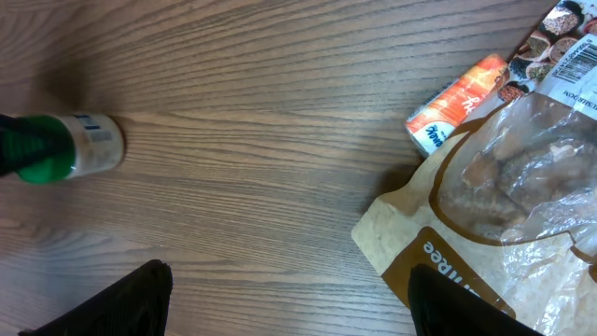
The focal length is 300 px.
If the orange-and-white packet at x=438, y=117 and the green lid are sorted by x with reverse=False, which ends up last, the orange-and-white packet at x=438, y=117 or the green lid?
the orange-and-white packet
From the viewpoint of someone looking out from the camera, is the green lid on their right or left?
left
